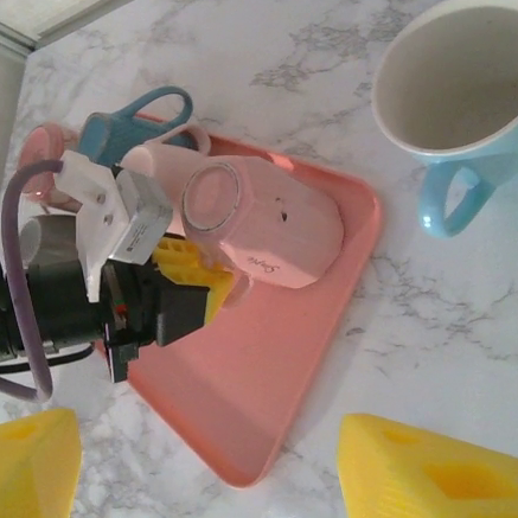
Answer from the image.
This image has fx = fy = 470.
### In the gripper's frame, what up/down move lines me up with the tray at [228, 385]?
Down by 20.5cm.

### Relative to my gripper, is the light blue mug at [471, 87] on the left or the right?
Right.

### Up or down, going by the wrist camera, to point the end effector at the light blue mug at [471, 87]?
Up.

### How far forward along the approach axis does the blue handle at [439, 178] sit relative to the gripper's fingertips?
15.9cm.

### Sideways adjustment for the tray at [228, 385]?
Right by 1.6cm.

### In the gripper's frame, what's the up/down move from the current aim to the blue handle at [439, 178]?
Up by 0.9cm.

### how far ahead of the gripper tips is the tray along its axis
25.6cm.

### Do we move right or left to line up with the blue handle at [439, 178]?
Right.

